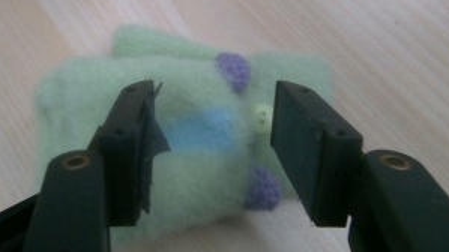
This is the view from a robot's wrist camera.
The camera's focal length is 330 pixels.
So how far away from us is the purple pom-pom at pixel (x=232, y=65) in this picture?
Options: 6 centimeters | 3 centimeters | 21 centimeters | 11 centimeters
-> 11 centimeters
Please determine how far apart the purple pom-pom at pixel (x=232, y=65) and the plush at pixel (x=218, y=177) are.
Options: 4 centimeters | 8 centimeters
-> 4 centimeters
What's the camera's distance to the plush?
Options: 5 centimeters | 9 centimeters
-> 9 centimeters
